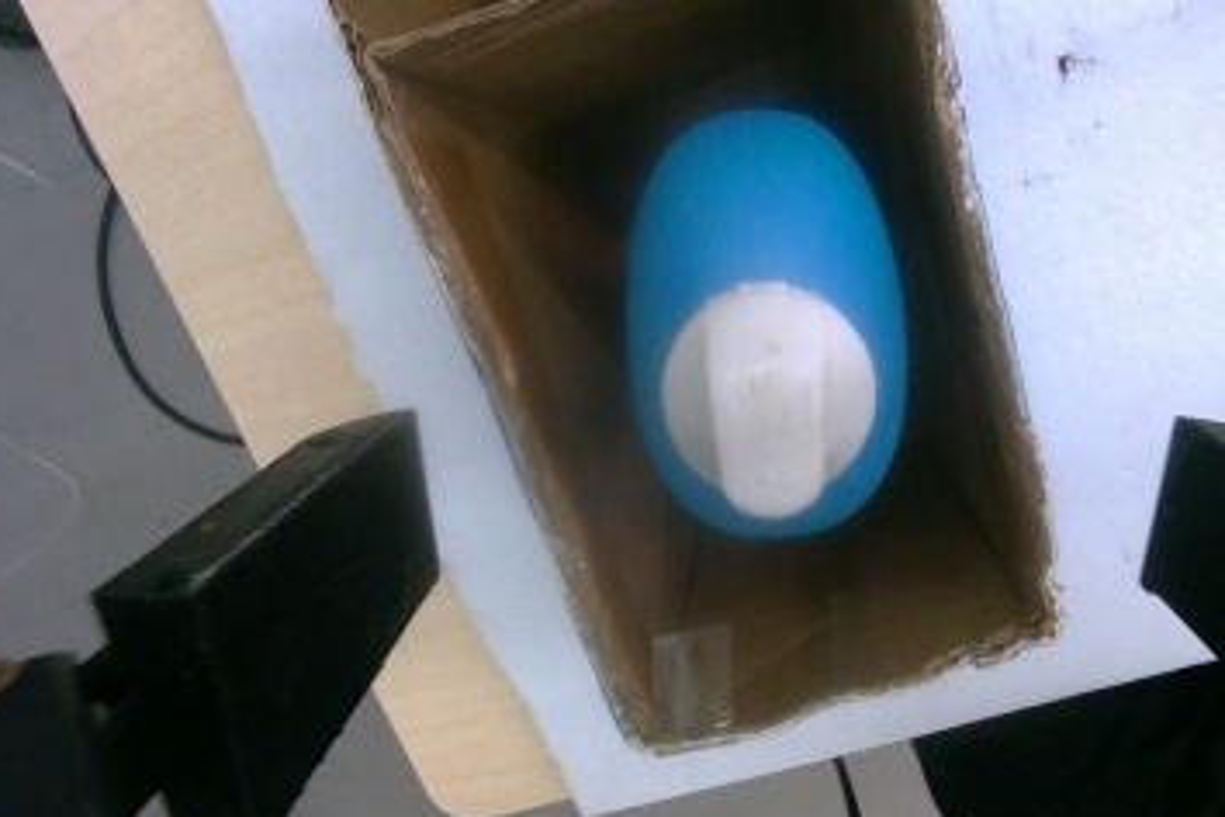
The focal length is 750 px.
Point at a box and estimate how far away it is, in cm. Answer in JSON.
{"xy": [531, 95], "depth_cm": 19.4}
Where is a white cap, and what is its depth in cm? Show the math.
Location: (769, 372)
Edges: (692, 323), (845, 463)
Size in pixels = √((845 - 692)² + (463 - 323)²) = 207 px
Actual size ≈ 3.1 cm
Distance from the camera = focal length · actual size / size in pixels = 750 · 3.1 / 207 = 11.2 cm
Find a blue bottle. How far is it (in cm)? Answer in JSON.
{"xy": [766, 323], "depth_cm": 10.9}
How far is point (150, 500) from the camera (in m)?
1.125
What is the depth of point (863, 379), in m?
0.112
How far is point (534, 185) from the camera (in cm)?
20.4
